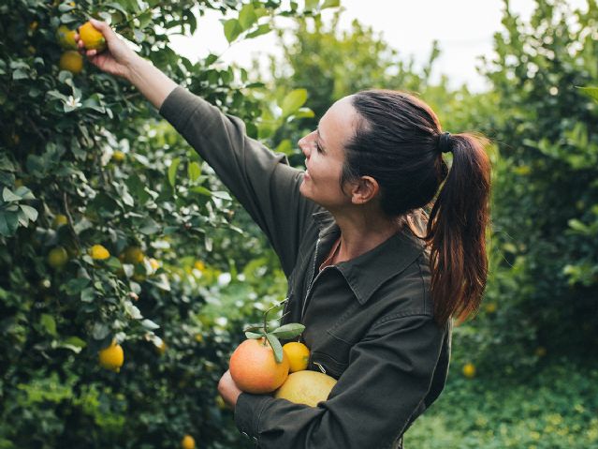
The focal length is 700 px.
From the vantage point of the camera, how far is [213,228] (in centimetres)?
224

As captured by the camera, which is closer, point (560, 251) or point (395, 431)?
point (395, 431)

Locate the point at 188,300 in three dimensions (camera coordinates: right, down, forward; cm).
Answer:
(-42, 29, 263)

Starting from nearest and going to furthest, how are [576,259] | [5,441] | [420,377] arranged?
1. [420,377]
2. [5,441]
3. [576,259]

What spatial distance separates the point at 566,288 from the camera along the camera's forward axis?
14.5ft

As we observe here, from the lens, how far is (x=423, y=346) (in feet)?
4.83

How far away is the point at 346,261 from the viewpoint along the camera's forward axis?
5.42 ft

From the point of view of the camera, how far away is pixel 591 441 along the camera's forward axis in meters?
3.63

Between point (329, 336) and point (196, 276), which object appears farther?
point (196, 276)

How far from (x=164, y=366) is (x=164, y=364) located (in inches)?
1.5

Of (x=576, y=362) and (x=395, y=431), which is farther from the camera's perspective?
(x=576, y=362)

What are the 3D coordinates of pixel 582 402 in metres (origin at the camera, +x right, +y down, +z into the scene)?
(1.69, 1.06, 4.15)

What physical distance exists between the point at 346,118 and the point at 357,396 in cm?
62

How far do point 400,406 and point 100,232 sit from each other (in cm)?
105

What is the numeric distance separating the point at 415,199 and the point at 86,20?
954 mm

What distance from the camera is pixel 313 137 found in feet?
5.51

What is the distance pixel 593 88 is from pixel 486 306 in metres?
3.91

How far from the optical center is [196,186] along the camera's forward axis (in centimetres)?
197

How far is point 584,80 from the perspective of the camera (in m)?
4.17

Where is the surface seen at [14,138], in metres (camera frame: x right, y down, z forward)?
(-0.80, -0.24, 1.97)

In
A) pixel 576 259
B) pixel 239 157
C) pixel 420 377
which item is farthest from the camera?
pixel 576 259

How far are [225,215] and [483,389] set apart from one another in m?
3.13

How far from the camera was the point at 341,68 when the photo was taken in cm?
551
